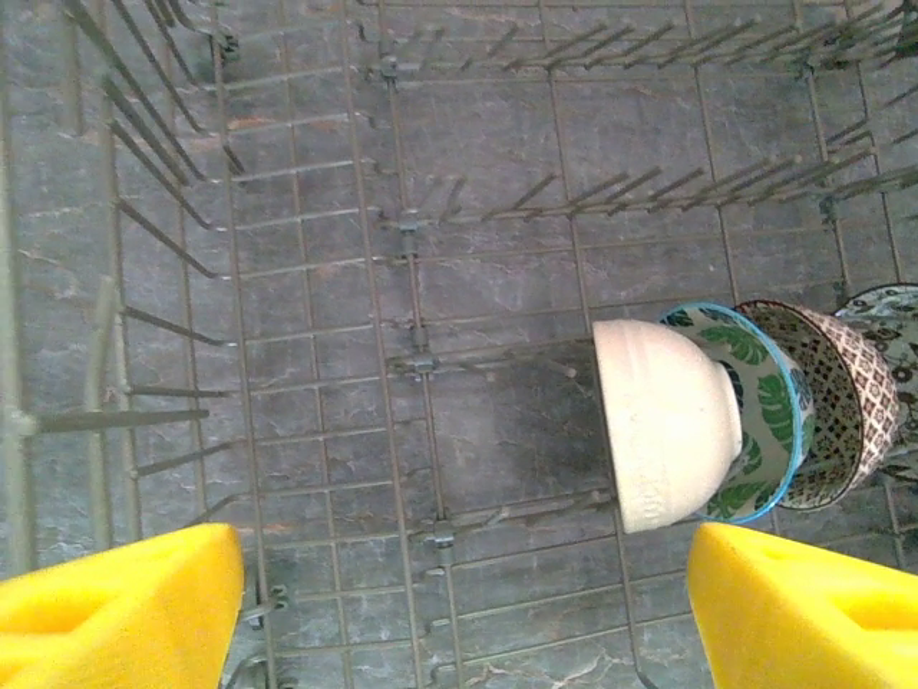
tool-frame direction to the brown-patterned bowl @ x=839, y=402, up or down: Down.
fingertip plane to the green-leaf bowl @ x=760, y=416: 20.8 centimetres.
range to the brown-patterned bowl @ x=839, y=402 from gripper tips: 26.0 centimetres.
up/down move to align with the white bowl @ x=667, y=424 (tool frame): Down by 7.3 centimetres.
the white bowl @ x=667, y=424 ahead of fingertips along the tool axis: 14.4 centimetres.
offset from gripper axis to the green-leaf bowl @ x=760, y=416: Right by 17.5 centimetres, down by 11.3 centimetres.
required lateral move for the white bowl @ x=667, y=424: Right.
